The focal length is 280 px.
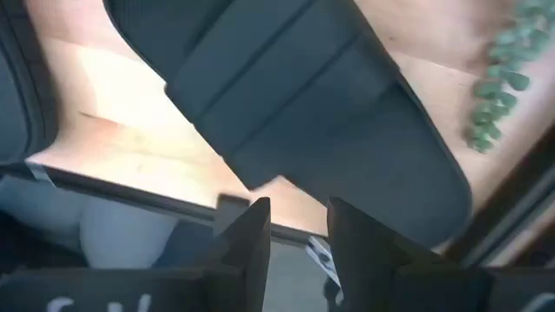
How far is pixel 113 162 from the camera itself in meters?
0.22

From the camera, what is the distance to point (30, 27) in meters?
0.17

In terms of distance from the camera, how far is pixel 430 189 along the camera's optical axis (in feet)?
0.63

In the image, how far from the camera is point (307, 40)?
13.5 centimetres

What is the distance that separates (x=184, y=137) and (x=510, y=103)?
21.4cm

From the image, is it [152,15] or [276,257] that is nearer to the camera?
[152,15]

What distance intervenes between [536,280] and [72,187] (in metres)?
0.28

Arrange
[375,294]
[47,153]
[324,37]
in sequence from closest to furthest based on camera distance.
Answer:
[375,294], [324,37], [47,153]

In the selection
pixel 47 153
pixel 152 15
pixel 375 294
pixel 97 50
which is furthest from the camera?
pixel 47 153

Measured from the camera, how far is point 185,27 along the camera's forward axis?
15.6cm

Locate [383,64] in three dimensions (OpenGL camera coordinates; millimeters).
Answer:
(53, 46, -142)

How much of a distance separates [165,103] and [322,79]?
0.11 m

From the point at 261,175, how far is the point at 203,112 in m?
0.05

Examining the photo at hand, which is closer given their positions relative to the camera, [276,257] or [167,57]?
[167,57]

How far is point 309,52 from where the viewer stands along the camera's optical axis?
0.453ft

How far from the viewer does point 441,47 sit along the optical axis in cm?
15.9

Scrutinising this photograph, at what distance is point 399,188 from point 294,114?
0.307 feet

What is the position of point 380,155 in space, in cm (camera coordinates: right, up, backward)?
(6.5, 0.0, -18.0)

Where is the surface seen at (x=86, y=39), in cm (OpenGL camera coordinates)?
(-11.8, 7.2, -17.2)

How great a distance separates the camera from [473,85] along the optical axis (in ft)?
0.55

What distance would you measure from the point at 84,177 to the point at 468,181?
0.29m

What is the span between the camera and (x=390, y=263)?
0.202ft

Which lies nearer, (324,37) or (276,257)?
(324,37)
